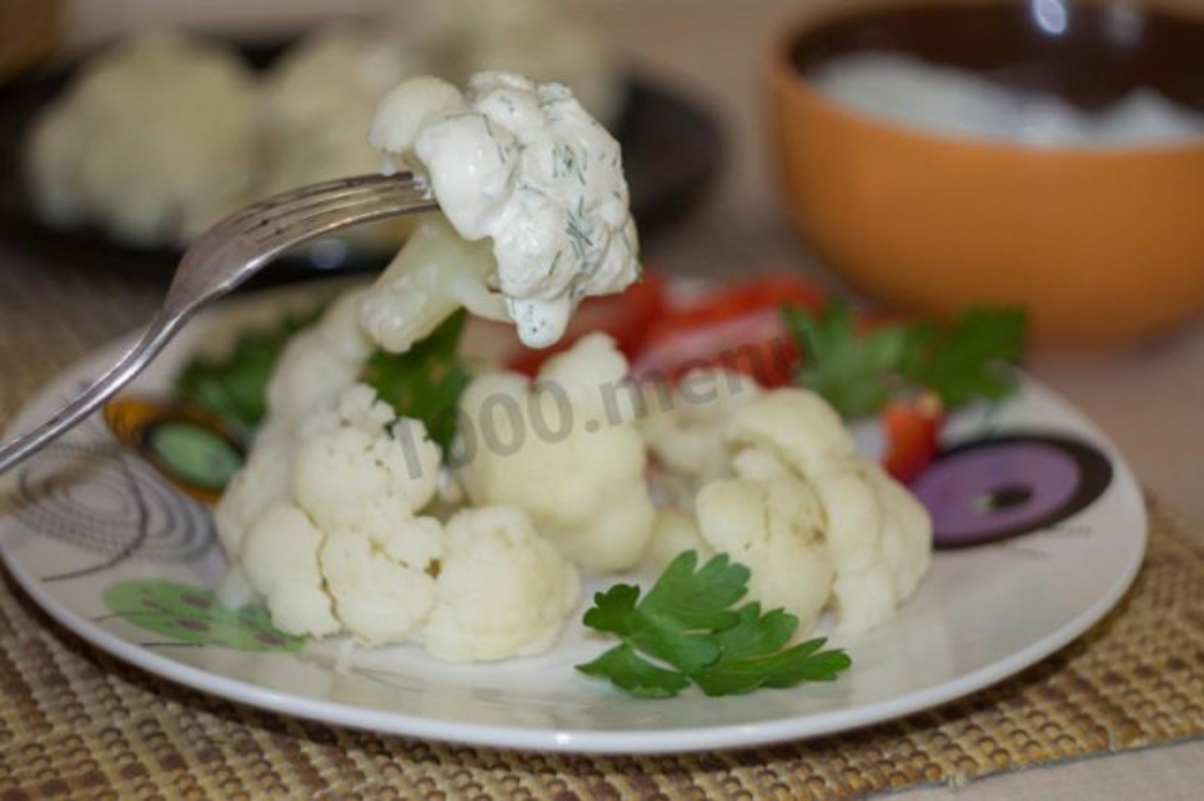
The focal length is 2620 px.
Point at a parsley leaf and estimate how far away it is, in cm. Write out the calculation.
Position in the image: (700, 636)
Edge pixels: (584, 621), (847, 657)
Size in pixels = sqrt((847 - 584)**2 + (657 - 621)**2) = 265 px
Real size ~ 5.1 cm
Depth = focal length * real size / size in pixels = 2620 * 5.1 / 265 = 50.4 cm
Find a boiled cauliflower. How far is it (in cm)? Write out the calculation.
Position in the image: (397, 549)
Edge pixels: (281, 497), (559, 625)
Size in pixels = sqrt((559 - 281)**2 + (625 - 497)**2) = 306 px
Real size ~ 6.0 cm
Depth = focal length * real size / size in pixels = 2620 * 6.0 / 306 = 51.4 cm
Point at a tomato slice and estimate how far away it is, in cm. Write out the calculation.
Position in the image: (730, 331)
Edge pixels: (634, 360), (821, 305)
Size in pixels = sqrt((821 - 634)**2 + (360 - 305)**2) = 195 px
Real size ~ 4.8 cm
Depth = focal length * real size / size in pixels = 2620 * 4.8 / 195 = 64.5 cm
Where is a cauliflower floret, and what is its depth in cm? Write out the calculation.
Position in the image: (512, 196)
Edge pixels: (426, 78), (584, 296)
Size in pixels = sqrt((584 - 426)**2 + (296 - 78)**2) = 269 px
Real size ~ 5.2 cm
Depth = focal length * real size / size in pixels = 2620 * 5.2 / 269 = 50.6 cm
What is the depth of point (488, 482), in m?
0.531
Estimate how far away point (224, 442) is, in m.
0.594
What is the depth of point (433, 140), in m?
0.491
